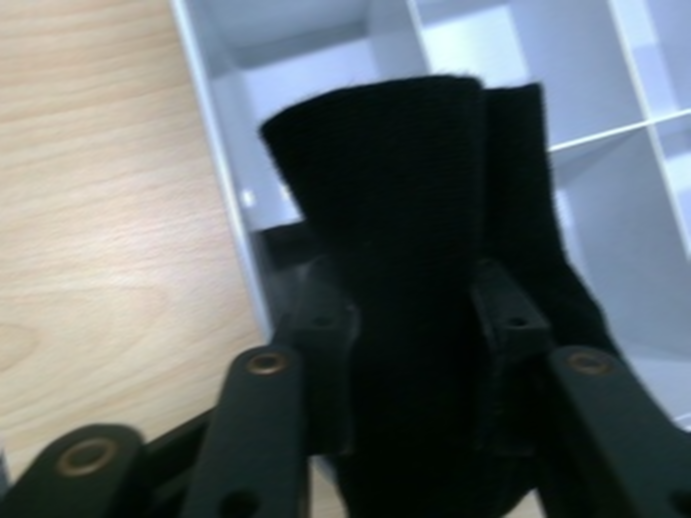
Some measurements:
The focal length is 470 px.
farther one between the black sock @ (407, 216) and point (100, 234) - Point (100, 234).
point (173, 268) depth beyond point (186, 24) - 2.9 in.
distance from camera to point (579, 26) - 6.1 in.
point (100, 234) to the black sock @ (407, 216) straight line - 5.7 in.
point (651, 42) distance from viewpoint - 7.8 in.
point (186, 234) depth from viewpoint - 7.2 in.
